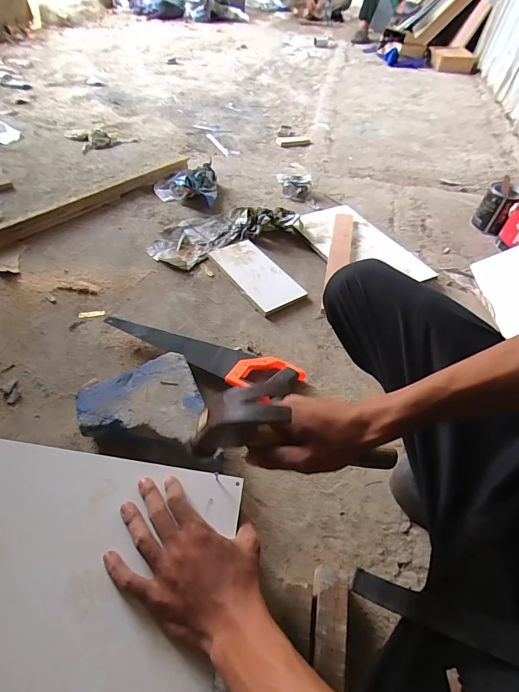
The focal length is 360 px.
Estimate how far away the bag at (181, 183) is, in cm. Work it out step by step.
Opposite edges: (153, 187), (217, 186)
Actual size ≈ 21.1 cm
Size in the image = √((217 - 153)² + (187 - 186)²) = 64 px
Distance from the camera = focal length · actual size / size in the image = 360 · 21.1 / 64 = 118.7 cm
